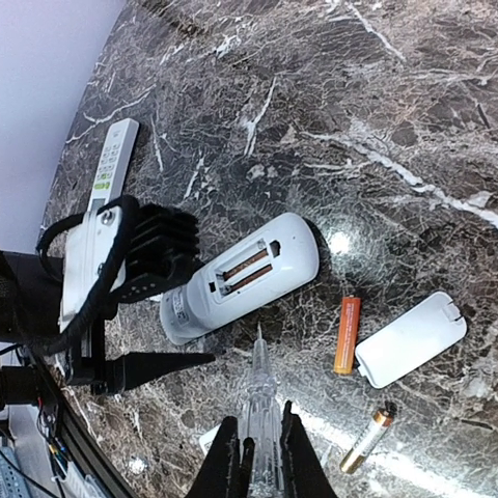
**Question:** Provide the 3D position vector of the copper-grey battery in the camera's frame, axes x right, y up, z forward, in cm.
**Answer:** (5.9, -10.3, 16.8)

**Question:** camera frame is x right, y up, z forward. where is the remote, in cm?
**Answer:** (-1.4, -1.7, 23.0)

